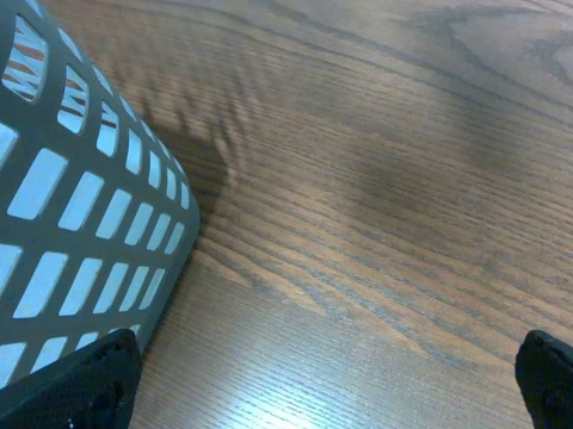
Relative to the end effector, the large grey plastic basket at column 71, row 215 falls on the left.
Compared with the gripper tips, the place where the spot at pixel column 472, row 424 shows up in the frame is lower.
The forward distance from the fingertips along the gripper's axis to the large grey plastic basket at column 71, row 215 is 0.065 metres.
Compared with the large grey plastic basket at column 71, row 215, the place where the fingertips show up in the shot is lower.
